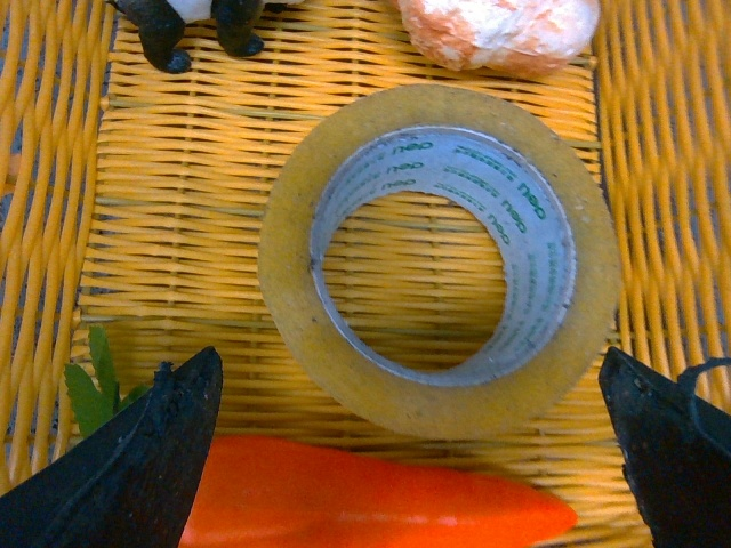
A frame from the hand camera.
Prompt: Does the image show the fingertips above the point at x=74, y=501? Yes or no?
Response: yes

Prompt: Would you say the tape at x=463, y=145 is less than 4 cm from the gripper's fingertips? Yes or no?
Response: no

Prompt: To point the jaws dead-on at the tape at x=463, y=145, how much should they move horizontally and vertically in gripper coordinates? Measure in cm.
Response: right by 2.2 cm, up by 3.0 cm

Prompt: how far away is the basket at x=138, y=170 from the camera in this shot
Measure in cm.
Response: 18.3 cm

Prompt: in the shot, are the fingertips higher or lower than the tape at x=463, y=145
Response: lower

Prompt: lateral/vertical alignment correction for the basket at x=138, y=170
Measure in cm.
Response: left by 10.2 cm, up by 1.4 cm

